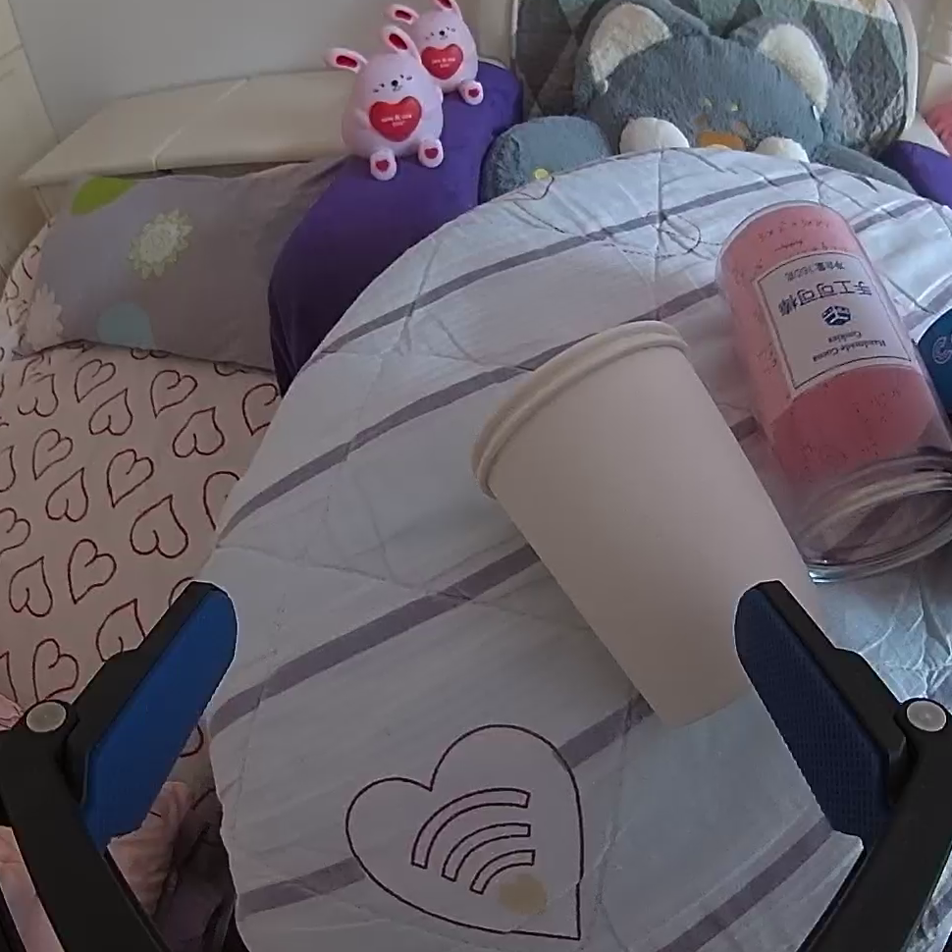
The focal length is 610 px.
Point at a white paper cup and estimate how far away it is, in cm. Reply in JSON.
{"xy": [611, 455], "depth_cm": 14.0}
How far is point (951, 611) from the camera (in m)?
0.16
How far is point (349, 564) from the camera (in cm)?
18.6
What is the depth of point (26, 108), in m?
1.22
